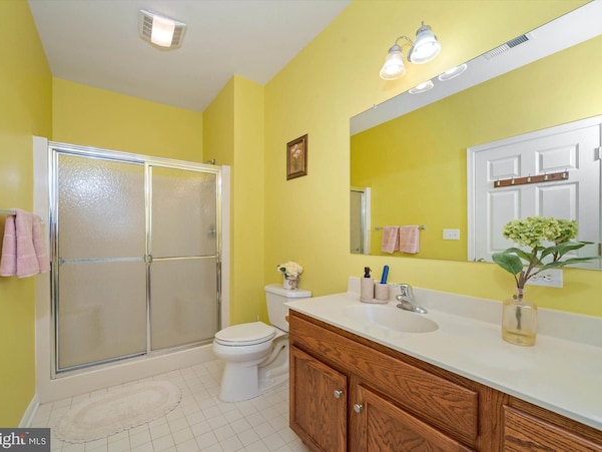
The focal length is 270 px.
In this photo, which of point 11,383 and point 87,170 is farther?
point 87,170

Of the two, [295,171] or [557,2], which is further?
[295,171]

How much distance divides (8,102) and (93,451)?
184 centimetres

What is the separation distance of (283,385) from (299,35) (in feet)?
8.60

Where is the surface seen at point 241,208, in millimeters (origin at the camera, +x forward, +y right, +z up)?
(2477, -554, 159)

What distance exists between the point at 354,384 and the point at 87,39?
2.93m

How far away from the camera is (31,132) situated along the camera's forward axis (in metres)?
1.75

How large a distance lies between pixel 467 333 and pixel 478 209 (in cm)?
50

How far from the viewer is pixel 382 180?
59.7 inches

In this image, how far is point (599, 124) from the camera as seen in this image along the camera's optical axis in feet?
2.79

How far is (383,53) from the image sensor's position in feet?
4.87

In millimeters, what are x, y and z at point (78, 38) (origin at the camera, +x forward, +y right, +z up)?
(2013, -1703, 1433)

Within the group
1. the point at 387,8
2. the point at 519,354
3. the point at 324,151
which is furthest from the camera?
the point at 324,151

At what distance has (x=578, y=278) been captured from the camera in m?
0.88

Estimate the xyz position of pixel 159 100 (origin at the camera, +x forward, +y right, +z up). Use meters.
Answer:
(2.99, -1.60, 1.42)

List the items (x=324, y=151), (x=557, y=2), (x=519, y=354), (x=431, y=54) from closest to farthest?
1. (x=519, y=354)
2. (x=557, y=2)
3. (x=431, y=54)
4. (x=324, y=151)

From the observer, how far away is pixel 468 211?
1158 mm

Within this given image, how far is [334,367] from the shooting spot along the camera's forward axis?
3.64 ft

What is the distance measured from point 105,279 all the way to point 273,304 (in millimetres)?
1340

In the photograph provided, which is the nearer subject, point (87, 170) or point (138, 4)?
point (138, 4)

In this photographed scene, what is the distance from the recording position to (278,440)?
4.77 ft

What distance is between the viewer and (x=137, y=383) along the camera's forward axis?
2.04 m

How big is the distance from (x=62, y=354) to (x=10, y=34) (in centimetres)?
201
